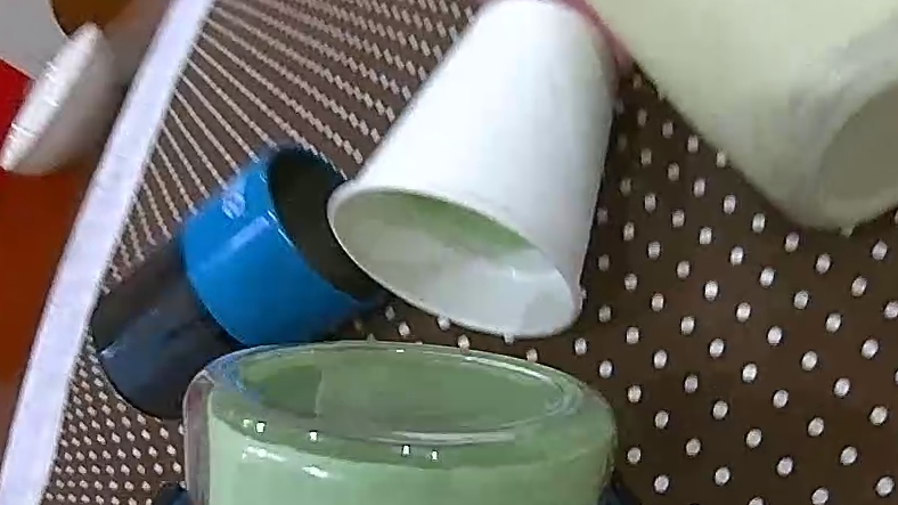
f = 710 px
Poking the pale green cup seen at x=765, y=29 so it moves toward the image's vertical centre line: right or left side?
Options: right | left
right
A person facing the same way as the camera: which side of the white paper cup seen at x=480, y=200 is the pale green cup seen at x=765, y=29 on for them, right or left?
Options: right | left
right
